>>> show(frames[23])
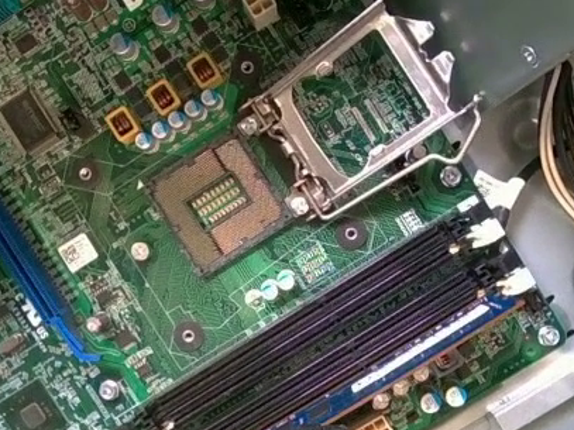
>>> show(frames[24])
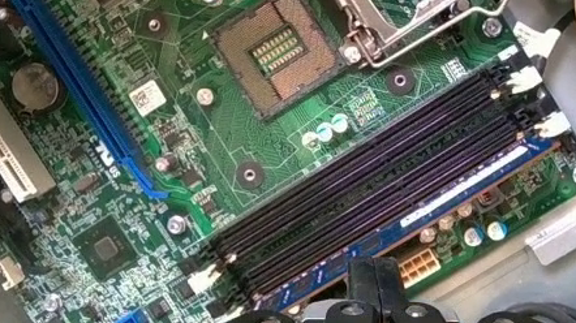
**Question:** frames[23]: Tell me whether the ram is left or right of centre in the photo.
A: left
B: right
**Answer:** B

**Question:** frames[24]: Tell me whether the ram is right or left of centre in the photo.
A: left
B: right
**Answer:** B

